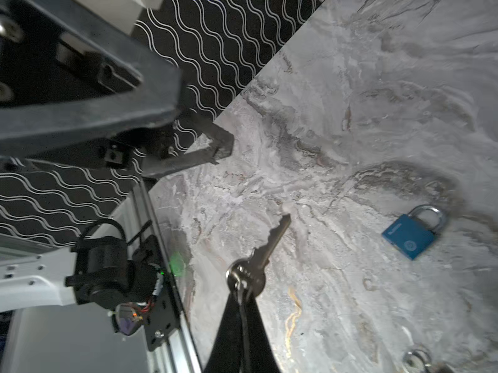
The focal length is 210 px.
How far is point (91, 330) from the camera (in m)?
0.444
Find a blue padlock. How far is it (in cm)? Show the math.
Location: (410, 233)
Endpoints: (396, 248), (439, 208)
Span in the image = √((439 - 396)² + (248 - 208)²) = 59 px
True span ≈ 6.5 cm
Depth = focal length × true span / span in the image = 210 × 6.5 / 59 = 23.1 cm
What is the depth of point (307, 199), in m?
0.332
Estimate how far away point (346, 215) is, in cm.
29.2
